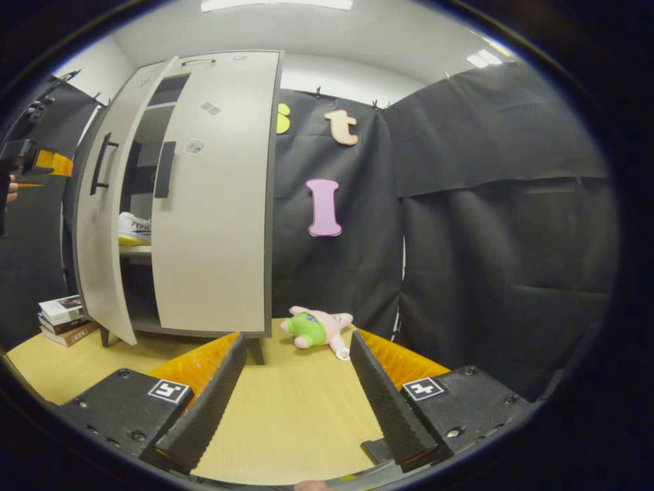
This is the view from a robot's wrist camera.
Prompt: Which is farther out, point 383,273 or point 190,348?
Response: point 383,273

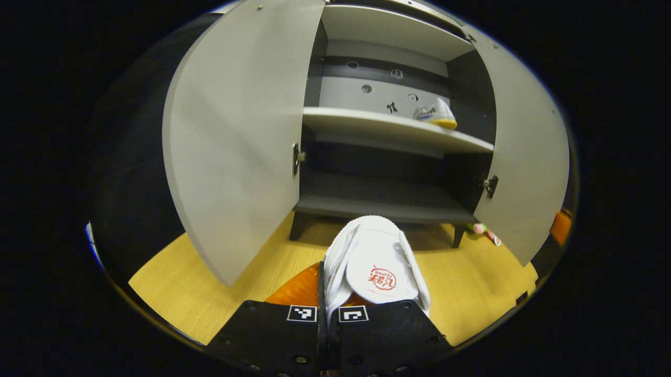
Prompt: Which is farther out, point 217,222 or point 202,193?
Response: point 217,222

